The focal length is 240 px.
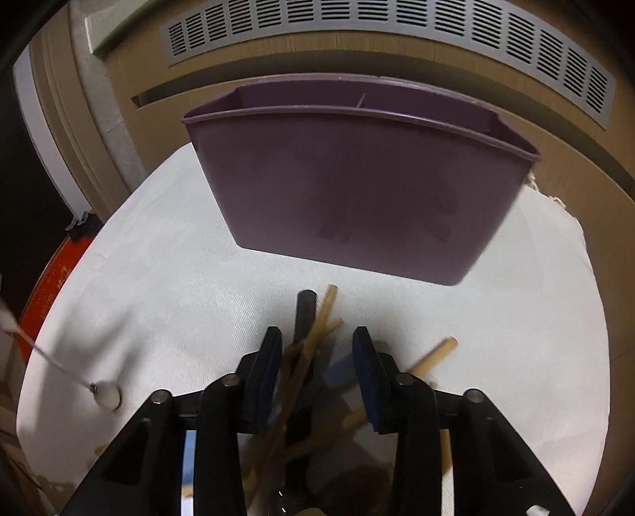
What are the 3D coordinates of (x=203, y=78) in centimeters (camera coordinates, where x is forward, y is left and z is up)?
(24.3, 16.4, 27.5)

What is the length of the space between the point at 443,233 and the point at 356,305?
0.218ft

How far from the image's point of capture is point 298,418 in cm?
10.9

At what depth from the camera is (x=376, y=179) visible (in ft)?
0.339

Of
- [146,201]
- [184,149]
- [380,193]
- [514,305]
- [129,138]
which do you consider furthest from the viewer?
[129,138]

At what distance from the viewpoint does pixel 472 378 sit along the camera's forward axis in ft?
0.367

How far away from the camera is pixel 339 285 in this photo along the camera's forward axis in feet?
0.510

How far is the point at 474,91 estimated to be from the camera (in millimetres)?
163

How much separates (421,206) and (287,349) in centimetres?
10.4

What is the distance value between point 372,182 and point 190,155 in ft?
0.983

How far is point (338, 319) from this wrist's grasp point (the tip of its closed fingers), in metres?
0.018

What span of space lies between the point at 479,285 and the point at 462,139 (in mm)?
113

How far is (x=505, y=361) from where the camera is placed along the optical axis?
0.373 ft

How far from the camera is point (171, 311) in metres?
0.149

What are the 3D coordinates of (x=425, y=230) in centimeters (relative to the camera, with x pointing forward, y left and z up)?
(11.9, -5.8, 2.1)

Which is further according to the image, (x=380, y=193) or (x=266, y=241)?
(x=266, y=241)

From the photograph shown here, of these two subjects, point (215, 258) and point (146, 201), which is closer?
point (215, 258)

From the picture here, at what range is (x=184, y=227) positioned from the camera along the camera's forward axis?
0.651ft

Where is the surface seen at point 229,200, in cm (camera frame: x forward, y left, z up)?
(14.1, 5.4, 4.3)

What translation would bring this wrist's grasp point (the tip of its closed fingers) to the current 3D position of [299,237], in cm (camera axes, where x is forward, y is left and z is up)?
(2.2, 1.1, 5.6)

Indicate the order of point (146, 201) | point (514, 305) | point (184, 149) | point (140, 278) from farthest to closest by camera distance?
point (184, 149)
point (146, 201)
point (140, 278)
point (514, 305)

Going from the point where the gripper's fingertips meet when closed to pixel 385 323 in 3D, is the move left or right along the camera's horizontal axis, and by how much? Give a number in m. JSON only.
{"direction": "right", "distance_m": 0.040}

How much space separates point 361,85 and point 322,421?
0.659 ft

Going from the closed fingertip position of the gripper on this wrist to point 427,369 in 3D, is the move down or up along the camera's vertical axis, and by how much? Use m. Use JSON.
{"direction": "down", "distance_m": 0.020}

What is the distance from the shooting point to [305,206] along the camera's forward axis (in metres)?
0.130

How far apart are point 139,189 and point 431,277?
351 mm
